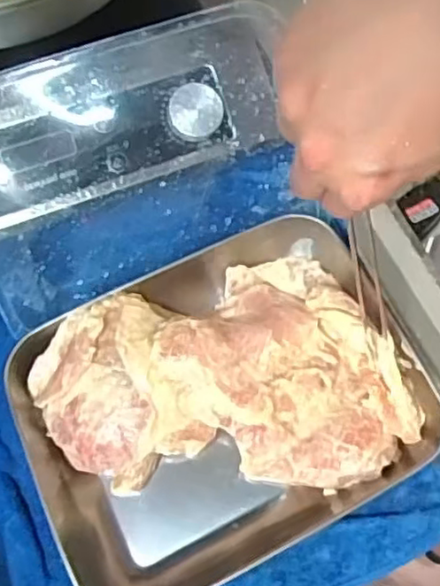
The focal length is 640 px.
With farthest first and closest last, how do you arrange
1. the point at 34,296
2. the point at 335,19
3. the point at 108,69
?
1. the point at 34,296
2. the point at 108,69
3. the point at 335,19

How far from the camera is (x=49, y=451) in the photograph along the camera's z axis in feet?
1.474

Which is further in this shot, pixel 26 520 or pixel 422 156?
pixel 26 520

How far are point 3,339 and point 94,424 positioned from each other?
0.369 ft

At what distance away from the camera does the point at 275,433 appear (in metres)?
0.429

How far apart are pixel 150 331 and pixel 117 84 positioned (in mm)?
170

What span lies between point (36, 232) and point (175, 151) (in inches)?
4.50

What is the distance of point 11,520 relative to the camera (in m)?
0.444

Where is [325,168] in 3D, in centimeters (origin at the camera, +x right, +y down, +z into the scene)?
(4.3, -5.1, 25.8)

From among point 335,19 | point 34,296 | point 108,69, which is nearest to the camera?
point 335,19

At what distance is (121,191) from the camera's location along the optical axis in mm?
463

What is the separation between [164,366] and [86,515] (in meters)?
0.111

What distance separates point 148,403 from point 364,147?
0.808 ft

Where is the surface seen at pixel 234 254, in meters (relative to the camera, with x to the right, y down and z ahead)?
(0.011, -0.030, 0.496)

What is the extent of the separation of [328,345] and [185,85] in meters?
0.209

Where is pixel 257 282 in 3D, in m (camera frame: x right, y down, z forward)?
(0.028, -0.008, 0.480)

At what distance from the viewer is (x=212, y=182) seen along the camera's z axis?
1.548 ft

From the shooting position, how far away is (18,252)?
0.458 metres

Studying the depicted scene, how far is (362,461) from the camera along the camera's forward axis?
427mm

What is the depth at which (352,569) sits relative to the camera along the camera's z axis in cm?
42.5

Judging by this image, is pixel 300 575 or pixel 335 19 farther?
pixel 300 575

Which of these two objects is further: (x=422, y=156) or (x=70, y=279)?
(x=70, y=279)

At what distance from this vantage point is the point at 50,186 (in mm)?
457
